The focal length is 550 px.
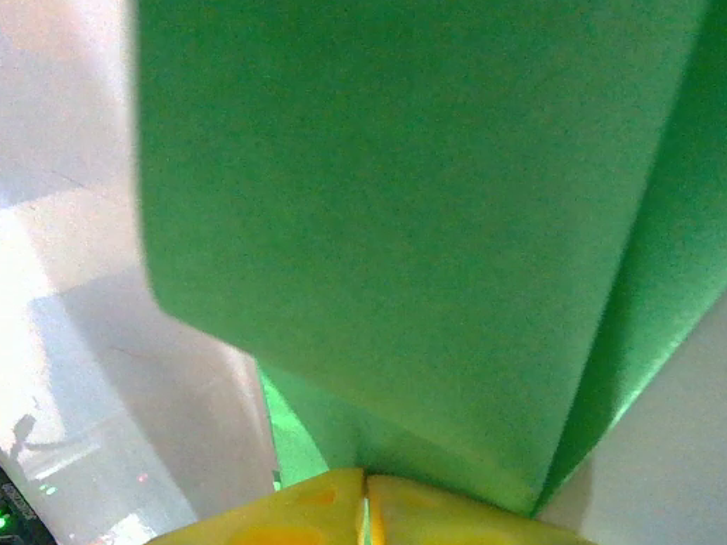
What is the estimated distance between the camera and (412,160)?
63mm

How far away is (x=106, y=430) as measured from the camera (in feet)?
0.618

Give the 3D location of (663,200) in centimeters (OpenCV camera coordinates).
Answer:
(2.6, -0.6, 4.8)

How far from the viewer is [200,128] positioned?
8.6 centimetres

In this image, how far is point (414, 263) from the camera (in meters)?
0.068

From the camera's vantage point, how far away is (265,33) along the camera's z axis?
0.229 ft

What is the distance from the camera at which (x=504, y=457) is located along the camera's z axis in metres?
0.070

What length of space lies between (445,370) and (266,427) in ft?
0.172

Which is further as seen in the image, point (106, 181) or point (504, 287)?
point (106, 181)

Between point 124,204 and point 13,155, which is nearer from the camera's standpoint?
point 124,204

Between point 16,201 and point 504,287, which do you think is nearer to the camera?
point 504,287

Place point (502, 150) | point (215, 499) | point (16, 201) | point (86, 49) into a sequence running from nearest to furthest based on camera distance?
point (502, 150) → point (86, 49) → point (215, 499) → point (16, 201)

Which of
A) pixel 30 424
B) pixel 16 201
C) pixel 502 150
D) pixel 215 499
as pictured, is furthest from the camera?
pixel 30 424

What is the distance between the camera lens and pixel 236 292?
96mm

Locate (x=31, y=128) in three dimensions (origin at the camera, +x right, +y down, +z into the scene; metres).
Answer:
(-0.081, -0.035, 0.136)

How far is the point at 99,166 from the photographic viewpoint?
118 millimetres

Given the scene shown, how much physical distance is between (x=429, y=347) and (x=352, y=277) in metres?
0.014

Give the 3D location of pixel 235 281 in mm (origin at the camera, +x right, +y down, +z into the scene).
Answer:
(-22, 2, 96)

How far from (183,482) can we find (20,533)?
0.321m

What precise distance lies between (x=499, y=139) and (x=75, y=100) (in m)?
0.097

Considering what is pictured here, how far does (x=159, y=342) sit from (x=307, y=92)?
0.084 meters

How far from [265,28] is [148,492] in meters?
0.165

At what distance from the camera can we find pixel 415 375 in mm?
74
